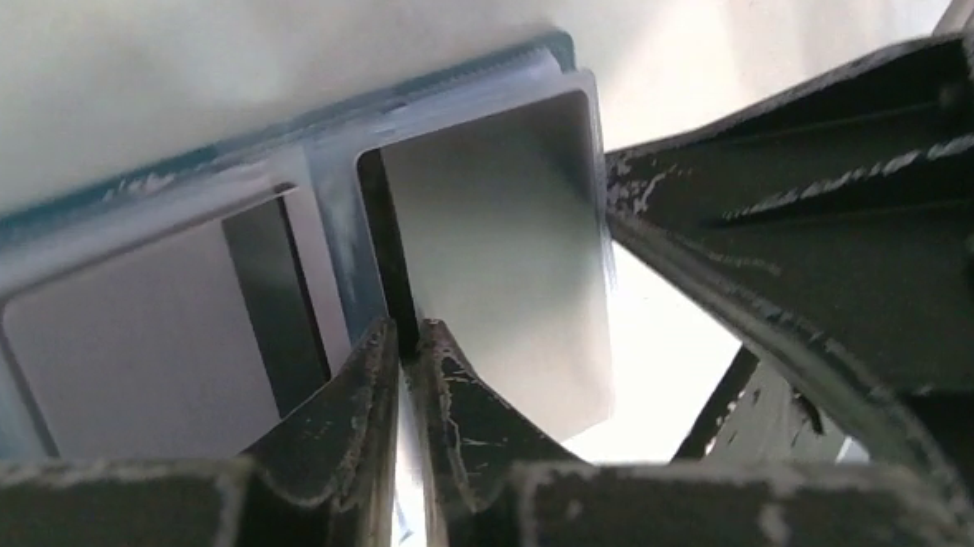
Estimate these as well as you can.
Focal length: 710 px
Would the striped card located at (149, 352) be right of centre in a horizontally flipped copy of this image?

yes

With respect to the striped card located at (149, 352), does a rightward slide of the gripper in the camera image move it toward it or away from it?

away from it

With y measured upward from the image's bottom edge, is the y of the striped card located at (149, 352) greater than the y of the grey card located at (496, 245)?

no

